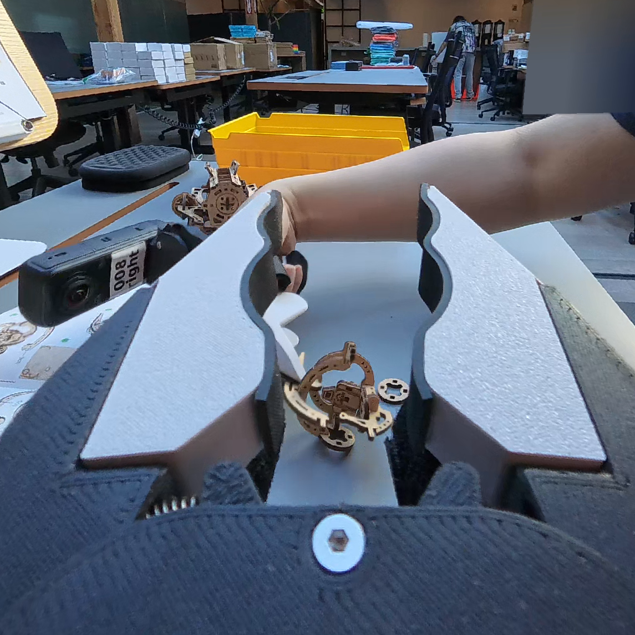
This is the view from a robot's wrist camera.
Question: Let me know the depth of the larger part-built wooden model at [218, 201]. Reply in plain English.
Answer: Somewhere near 48.4 cm.

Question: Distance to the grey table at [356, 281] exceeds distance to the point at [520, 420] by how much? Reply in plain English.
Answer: Approximately 37.7 cm.

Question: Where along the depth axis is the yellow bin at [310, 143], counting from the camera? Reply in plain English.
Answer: About 59.8 cm from the camera.

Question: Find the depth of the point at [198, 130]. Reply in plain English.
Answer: The point at [198, 130] sits about 377.8 cm away.

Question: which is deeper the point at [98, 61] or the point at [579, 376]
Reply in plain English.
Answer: The point at [98, 61] is the farther one.

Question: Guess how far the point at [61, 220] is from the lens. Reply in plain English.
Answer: Around 60.1 cm.

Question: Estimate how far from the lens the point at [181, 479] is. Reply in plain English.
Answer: Close to 7.2 cm.

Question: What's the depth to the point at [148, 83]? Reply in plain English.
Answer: Maybe 278.9 cm.

